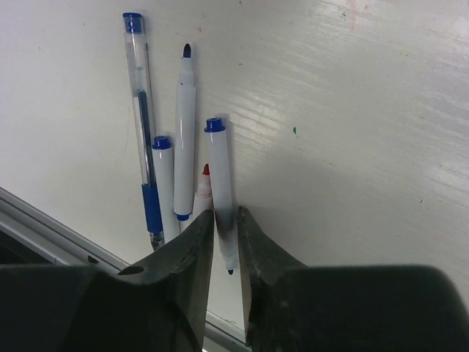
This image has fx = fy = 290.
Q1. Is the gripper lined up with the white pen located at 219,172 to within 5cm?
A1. Yes

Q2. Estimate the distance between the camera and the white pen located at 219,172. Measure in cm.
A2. 13.7cm

